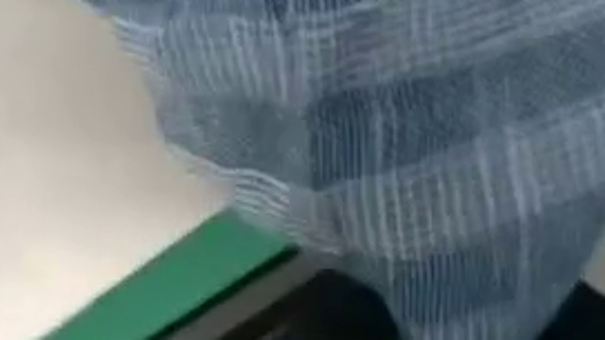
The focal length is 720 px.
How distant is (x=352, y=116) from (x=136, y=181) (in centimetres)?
5.3

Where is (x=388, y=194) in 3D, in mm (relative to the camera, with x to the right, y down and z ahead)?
(10, 3, 85)

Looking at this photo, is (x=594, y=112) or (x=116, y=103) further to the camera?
(x=116, y=103)

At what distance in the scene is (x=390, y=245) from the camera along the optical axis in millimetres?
92

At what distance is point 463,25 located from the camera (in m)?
0.078

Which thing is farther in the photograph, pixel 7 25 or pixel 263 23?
pixel 7 25

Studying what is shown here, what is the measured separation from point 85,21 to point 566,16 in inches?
2.69

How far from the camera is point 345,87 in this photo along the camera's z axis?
0.081 metres

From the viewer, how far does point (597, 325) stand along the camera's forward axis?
0.069 meters

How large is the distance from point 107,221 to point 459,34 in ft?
0.240

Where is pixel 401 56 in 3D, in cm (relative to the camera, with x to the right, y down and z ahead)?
(1.1, -1.3, 7.9)

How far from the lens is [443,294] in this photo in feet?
0.280

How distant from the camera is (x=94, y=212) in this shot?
124 mm

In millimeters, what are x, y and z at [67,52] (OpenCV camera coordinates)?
(-35, -18, 109)

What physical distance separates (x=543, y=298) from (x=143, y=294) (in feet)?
0.268

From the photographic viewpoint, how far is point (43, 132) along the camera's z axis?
0.115 meters

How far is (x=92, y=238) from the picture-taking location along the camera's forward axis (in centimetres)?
12.7

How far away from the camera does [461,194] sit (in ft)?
0.274

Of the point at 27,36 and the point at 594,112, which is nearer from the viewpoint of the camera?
the point at 594,112

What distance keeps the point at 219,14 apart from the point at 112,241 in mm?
57
